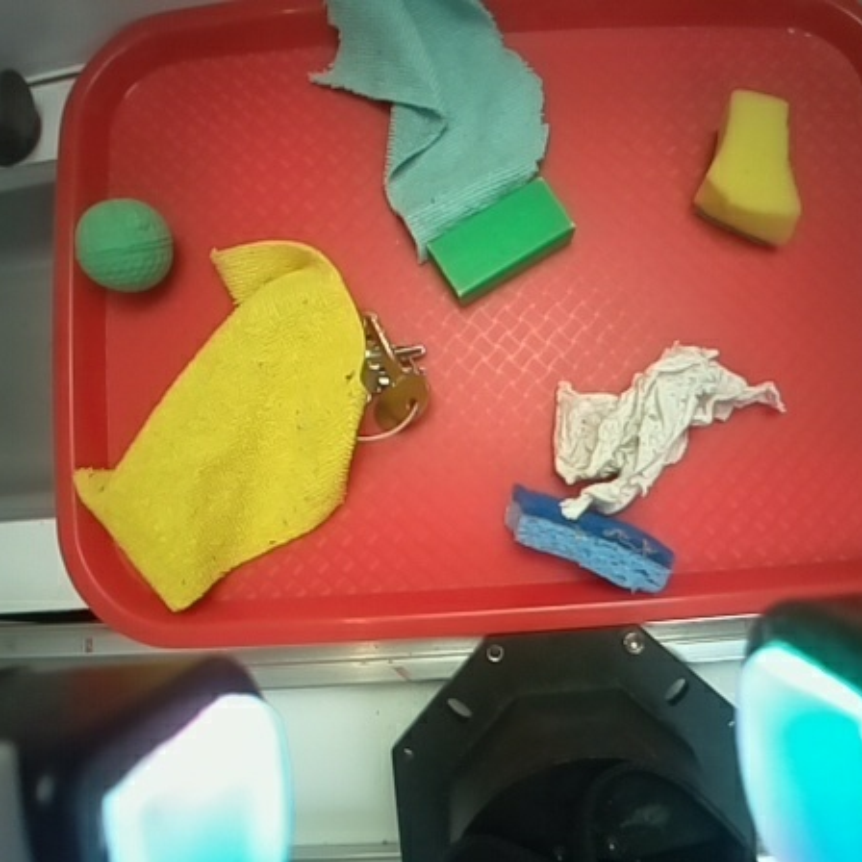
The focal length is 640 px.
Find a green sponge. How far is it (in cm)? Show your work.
Position in the image: (503, 239)
Edges: (443, 275), (561, 203)
Apparent size = √((561 - 443)² + (275 - 203)²) = 138 px
Actual size ≈ 6.6 cm
Distance = focal length × actual size / apparent size = 640 × 6.6 / 138 = 30.6 cm
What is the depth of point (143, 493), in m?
0.287
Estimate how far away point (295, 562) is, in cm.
29.8
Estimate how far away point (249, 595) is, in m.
0.297
